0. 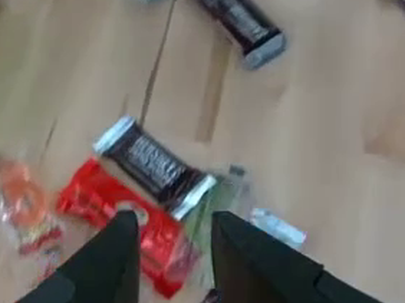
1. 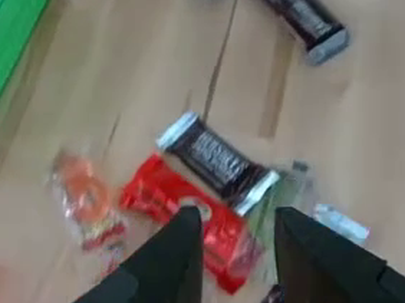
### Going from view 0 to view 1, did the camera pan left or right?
Left.

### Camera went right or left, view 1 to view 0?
Right.

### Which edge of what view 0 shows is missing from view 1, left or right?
Right.

